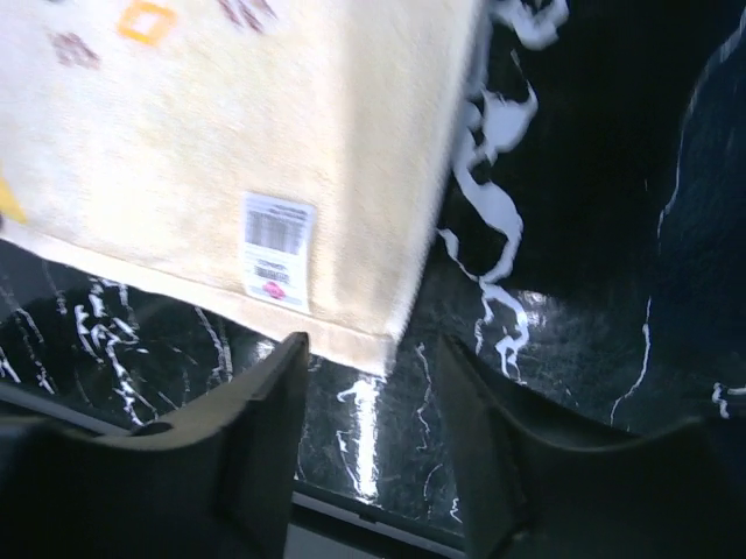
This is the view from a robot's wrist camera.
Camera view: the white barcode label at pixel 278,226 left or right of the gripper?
The lateral correction needed for the white barcode label at pixel 278,226 is to the left.
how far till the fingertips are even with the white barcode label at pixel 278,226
Counting only the direction the gripper points, the white barcode label at pixel 278,226 is ahead of the jaw tips by 49 mm.
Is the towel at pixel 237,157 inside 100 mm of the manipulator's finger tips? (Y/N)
Y
